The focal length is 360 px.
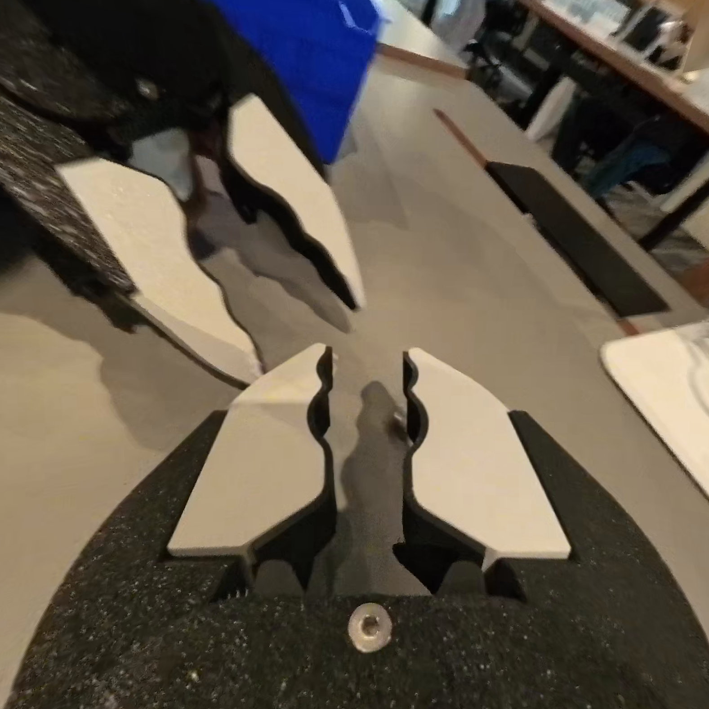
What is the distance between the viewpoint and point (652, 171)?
1855 mm

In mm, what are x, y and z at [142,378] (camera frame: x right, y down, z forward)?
(-93, 11, 163)

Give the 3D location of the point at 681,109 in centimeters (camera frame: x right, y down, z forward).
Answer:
(107.3, -79.5, 119.0)

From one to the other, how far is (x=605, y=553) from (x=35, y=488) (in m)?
0.17

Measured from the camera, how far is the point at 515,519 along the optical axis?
0.06 m

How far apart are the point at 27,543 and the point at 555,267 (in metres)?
0.40

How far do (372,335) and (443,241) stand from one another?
0.14 meters

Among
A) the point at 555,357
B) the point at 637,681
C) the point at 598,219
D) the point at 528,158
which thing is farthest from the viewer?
the point at 528,158

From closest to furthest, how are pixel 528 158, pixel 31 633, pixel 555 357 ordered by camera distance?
pixel 31 633, pixel 555 357, pixel 528 158

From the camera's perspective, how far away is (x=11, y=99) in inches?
4.42

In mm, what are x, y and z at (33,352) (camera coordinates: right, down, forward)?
(-133, 0, 157)

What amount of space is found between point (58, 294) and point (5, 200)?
0.07 m

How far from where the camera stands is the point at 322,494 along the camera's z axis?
0.07 m

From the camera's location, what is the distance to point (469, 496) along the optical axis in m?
0.07

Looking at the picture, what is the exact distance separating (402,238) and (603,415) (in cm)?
19.6

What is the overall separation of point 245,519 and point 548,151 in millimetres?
3293

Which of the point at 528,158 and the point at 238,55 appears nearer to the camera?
the point at 238,55

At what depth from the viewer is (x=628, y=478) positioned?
211mm

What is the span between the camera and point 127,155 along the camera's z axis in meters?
0.13

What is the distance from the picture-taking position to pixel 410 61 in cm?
59.6

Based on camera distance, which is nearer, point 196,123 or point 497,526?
point 497,526

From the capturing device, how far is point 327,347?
123 mm

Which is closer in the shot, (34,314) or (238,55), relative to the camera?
(238,55)
